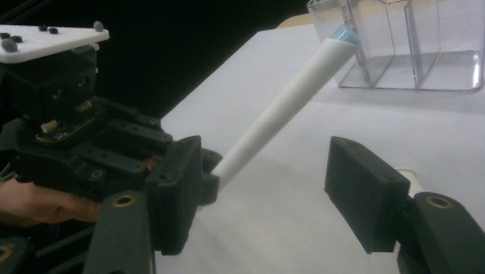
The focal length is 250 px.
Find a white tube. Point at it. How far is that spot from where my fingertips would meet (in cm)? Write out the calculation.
Where the fingertips would meet: at (261, 151), depth ≈ 11.2 cm
White tube: at (335, 50), depth ≈ 9.4 cm
Ahead = object depth − fingertip depth = 9.4 − 11.2 = -1.8 cm
Right of the fingertips ≈ 2.7 cm
Down from the fingertips ≈ -3.9 cm
Distance = √(ahead² + right² + down²) = √((-1.8)² + 2.7² + (-3.9)²) = 5.1 cm
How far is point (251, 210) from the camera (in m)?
0.229
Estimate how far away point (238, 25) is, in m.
1.298
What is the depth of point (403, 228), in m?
0.064
